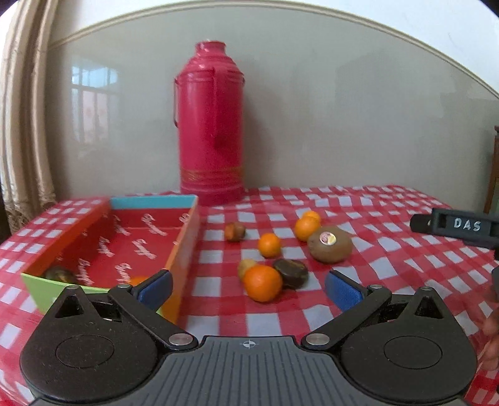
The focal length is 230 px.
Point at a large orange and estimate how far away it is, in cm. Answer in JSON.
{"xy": [262, 282], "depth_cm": 20.9}
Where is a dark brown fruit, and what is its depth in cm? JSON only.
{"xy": [330, 244], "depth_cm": 26.7}
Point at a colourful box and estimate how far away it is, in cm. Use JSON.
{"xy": [109, 241], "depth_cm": 32.3}
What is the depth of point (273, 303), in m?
0.22
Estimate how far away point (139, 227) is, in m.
0.37
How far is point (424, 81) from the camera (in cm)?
52.6
